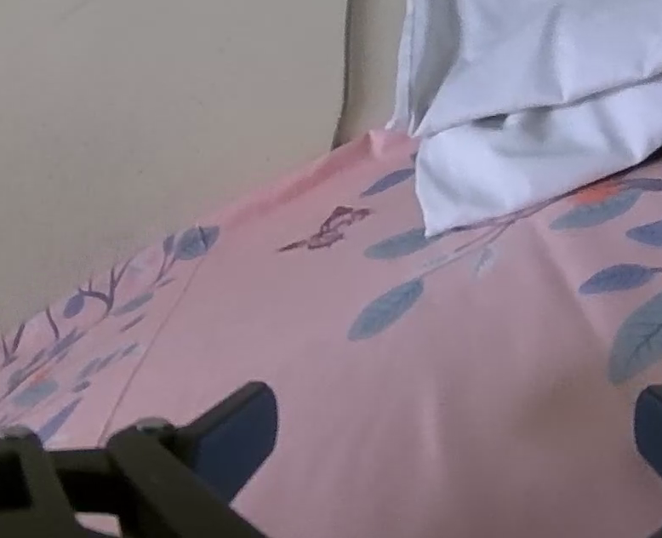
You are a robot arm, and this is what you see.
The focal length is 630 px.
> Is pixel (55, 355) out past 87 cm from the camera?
no
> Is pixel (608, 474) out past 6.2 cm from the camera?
yes
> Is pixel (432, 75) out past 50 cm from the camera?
no
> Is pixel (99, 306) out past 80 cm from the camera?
no
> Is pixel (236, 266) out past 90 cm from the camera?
no
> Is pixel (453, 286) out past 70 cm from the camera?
no
